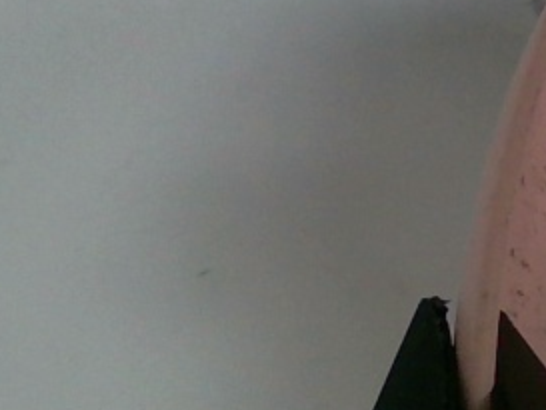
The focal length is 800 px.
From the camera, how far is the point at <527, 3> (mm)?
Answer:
approximately 296 millimetres
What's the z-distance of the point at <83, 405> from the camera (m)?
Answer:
approximately 0.278 metres
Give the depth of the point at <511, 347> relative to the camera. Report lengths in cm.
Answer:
approximately 8.6 centimetres
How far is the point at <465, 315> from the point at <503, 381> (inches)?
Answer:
approximately 0.5 inches
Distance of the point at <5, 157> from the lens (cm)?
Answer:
approximately 31.8 centimetres
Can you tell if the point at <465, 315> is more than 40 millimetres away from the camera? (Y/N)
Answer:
Y
